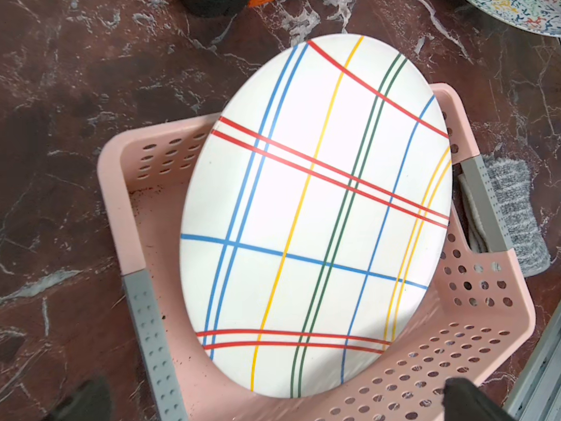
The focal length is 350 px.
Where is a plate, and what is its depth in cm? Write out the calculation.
Position in the image: (319, 206)
Edge pixels: (271, 395), (360, 36)
Size in the image = sqrt((360 - 271)**2 + (395 - 36)**2) = 370 px
True size ~ 24.6 cm
Distance = focal length * true size / size in the image = 350 * 24.6 / 370 = 23.3 cm
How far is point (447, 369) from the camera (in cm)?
27.0
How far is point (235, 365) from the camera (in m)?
0.233
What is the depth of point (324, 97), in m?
0.237
